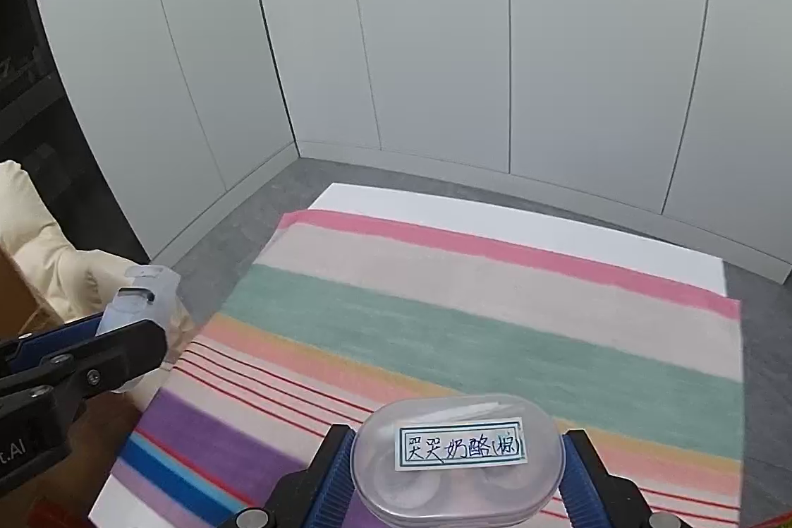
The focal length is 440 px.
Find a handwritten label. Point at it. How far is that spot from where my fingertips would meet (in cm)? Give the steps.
Where the fingertips would meet: at (457, 444), depth ≈ 12.9 cm
Handwritten label: at (460, 445), depth ≈ 11.0 cm
Forward = object depth − fingertip depth = 11.0 − 12.9 = -1.9 cm
Right of the fingertips ≈ 0.1 cm
Down from the fingertips ≈ -0.5 cm
Straight-line distance = √(forward² + right² + down²) = √((-1.9)² + 0.1² + (-0.5)²) = 2.0 cm
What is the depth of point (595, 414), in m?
0.349
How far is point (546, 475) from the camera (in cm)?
10.5
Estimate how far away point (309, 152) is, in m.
1.580
